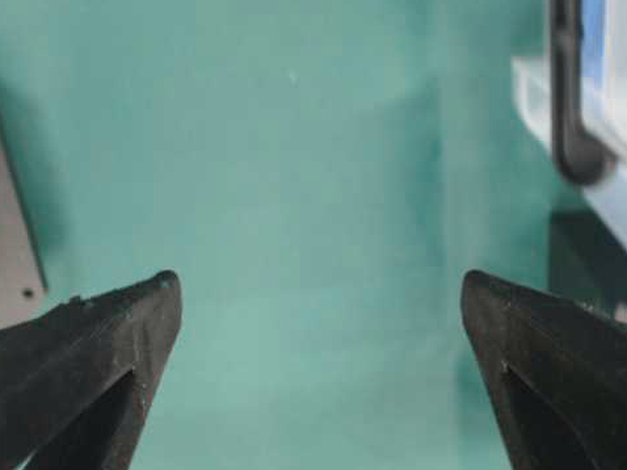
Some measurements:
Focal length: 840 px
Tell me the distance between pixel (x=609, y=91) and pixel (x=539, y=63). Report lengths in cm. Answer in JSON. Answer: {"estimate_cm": 13.8}
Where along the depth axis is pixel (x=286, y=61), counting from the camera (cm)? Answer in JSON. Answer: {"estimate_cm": 34.9}
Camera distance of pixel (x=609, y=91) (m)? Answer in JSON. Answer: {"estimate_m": 0.211}
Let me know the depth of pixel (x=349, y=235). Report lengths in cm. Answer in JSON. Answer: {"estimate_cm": 38.3}
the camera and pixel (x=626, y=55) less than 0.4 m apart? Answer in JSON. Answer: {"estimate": true}
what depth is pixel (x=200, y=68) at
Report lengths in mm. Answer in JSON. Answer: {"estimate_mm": 349}
